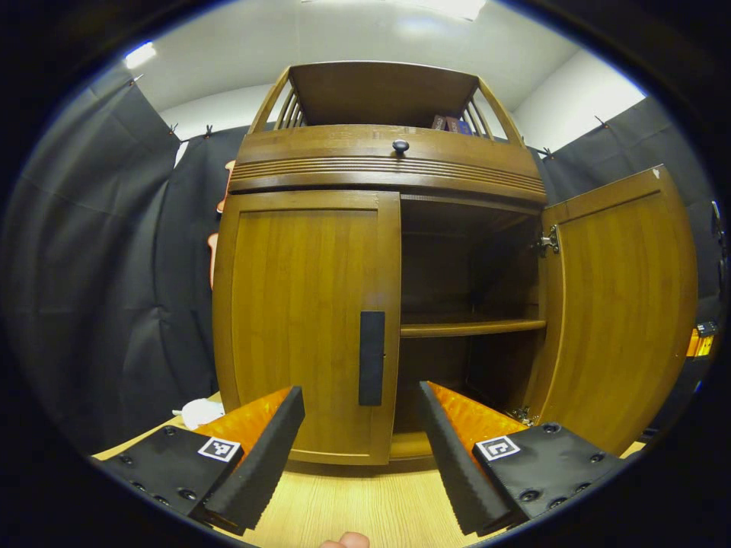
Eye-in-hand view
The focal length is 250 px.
1. Which sits in front relative to the camera, the point at (521, 275) or the point at (485, 165)?
Checking the point at (521, 275) against the point at (485, 165), the one with less depth is the point at (485, 165).
2. Find the distance between the point at (479, 182) and the camera. I need it in centimetres.
Seen from the camera, the point at (479, 182) lies at a depth of 35.5 cm.
3. which one is more distant the point at (349, 201) or the point at (435, 371)
Of the point at (349, 201) and the point at (435, 371), the more remote from the camera is the point at (435, 371).
